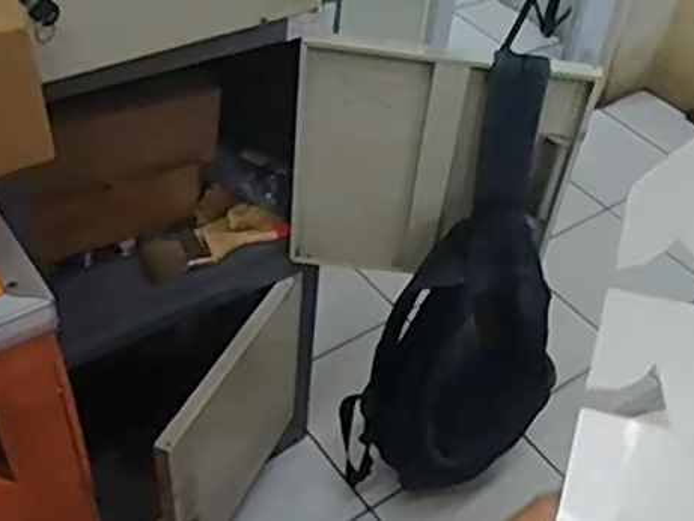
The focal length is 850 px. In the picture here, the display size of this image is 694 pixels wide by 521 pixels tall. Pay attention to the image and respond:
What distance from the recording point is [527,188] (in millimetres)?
954

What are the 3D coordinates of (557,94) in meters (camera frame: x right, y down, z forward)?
(0.220, -0.174, 0.875)

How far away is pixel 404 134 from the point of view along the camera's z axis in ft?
3.243

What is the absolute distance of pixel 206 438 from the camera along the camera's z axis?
966 millimetres

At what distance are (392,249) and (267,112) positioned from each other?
23.6 centimetres

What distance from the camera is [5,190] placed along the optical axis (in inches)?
37.52

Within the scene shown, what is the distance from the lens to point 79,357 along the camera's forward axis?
0.964 metres

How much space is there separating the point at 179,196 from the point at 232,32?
0.305m

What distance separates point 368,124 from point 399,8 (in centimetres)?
58.6

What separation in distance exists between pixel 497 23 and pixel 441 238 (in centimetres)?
143.3

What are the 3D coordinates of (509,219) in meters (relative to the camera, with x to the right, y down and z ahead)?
(0.186, -0.047, 0.962)

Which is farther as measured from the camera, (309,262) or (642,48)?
(642,48)

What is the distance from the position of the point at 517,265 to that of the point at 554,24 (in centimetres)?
122.5

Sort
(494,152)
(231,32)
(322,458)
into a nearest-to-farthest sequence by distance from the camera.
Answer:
1. (231,32)
2. (494,152)
3. (322,458)

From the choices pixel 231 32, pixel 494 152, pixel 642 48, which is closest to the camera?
pixel 231 32

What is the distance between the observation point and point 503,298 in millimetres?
1004

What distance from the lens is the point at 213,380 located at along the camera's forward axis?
0.954 meters

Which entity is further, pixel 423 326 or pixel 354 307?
pixel 354 307

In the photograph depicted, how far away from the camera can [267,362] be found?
3.432 ft

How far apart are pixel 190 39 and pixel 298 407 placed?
2.170 feet

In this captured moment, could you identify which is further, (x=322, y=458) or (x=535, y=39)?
(x=535, y=39)

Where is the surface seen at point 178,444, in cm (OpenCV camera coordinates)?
(-17.9, 19.6, 90.9)

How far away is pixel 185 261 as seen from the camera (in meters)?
1.019
